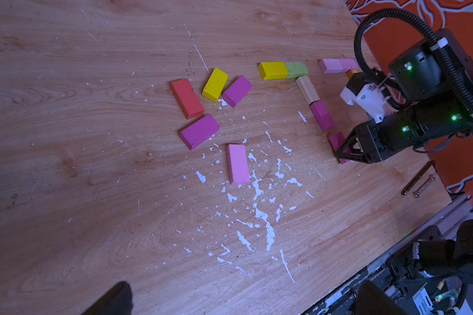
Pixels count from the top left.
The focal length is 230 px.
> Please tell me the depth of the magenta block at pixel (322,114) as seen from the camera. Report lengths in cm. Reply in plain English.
47.8 cm, roughly.
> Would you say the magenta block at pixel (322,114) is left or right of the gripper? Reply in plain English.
right
